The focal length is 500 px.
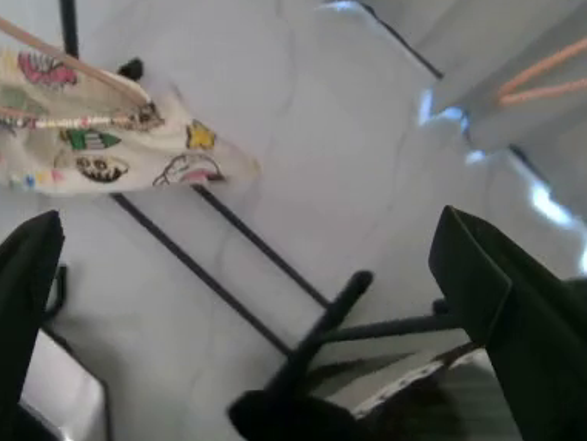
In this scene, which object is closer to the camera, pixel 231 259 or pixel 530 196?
pixel 231 259

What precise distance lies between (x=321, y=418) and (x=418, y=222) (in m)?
0.789

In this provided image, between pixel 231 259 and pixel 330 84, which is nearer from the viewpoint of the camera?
pixel 231 259

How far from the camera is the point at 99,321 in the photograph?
0.980 metres

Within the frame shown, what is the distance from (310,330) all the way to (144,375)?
0.382 metres

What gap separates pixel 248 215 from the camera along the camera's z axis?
3.871 feet

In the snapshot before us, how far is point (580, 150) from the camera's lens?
1.272 metres

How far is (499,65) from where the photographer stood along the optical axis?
1.163 metres

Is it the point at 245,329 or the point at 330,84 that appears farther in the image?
the point at 330,84

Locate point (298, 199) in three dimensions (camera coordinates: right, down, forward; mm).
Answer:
(6, -50, 1242)

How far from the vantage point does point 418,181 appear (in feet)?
4.546

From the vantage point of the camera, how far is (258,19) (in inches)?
53.56

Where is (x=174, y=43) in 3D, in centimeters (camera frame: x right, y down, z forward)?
(-30.1, -44.6, 124.6)

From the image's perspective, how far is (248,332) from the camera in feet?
3.590

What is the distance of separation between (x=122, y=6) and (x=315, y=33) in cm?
51.8

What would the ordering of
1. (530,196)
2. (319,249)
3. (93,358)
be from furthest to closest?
(530,196) > (319,249) > (93,358)

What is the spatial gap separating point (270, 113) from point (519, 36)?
0.553 meters

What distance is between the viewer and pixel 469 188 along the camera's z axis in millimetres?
1435

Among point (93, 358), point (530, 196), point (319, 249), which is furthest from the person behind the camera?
point (530, 196)

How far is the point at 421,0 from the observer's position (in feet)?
4.418

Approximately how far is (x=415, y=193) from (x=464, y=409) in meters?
0.555

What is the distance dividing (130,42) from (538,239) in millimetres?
1192

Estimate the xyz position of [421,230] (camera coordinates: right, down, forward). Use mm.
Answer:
(317, 26, 1344)
